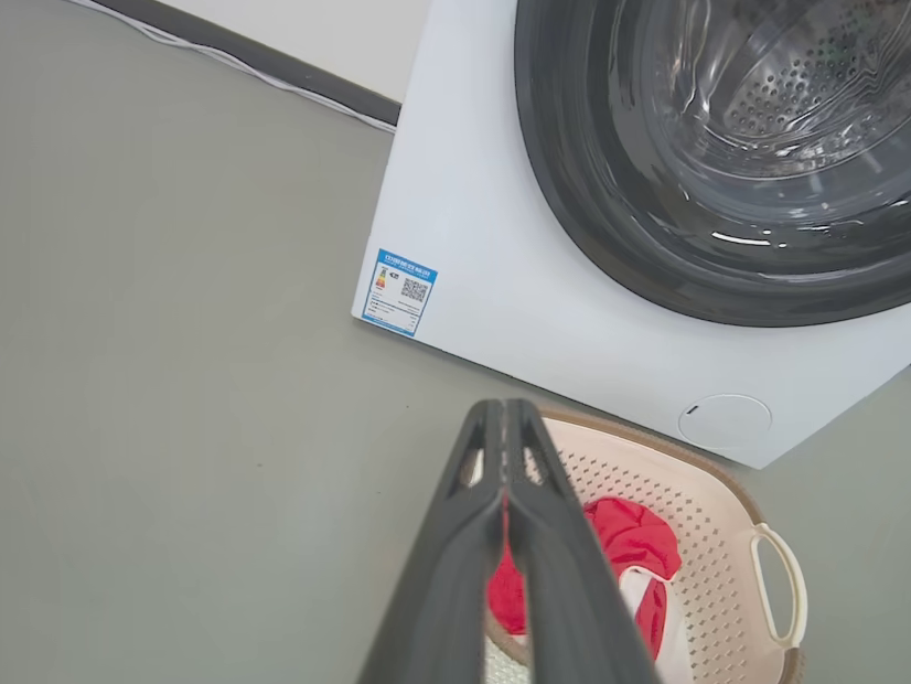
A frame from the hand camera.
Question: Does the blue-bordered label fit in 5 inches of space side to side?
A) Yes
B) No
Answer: A

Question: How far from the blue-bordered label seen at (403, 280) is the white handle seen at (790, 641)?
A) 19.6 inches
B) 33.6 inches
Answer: A

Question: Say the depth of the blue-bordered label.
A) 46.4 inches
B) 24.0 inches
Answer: B

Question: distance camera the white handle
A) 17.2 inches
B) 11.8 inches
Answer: A

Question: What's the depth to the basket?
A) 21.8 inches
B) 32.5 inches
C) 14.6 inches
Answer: A

